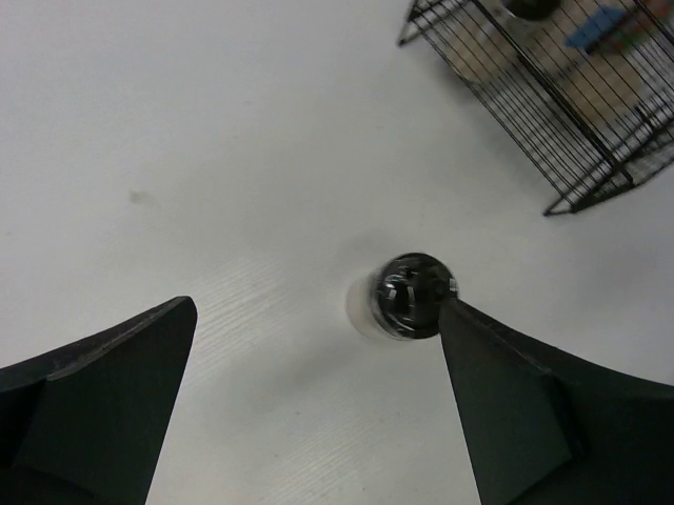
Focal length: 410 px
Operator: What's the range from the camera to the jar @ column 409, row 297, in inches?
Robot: roughly 11 in
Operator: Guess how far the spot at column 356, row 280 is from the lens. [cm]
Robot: roughly 40 cm
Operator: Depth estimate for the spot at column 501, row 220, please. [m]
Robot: roughly 0.43 m
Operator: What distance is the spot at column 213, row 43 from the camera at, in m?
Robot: roughly 0.42 m
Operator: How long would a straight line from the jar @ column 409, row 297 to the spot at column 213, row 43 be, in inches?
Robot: roughly 13 in
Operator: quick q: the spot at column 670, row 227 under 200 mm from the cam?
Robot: no
